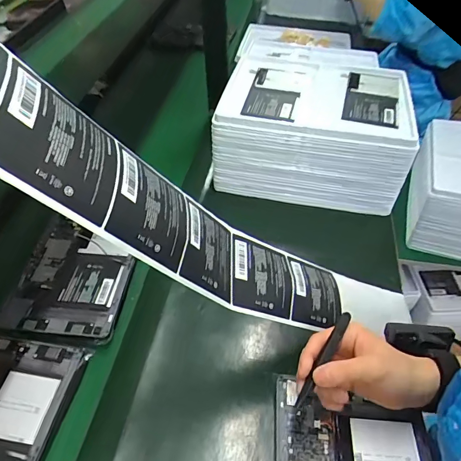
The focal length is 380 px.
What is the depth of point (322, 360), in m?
0.370
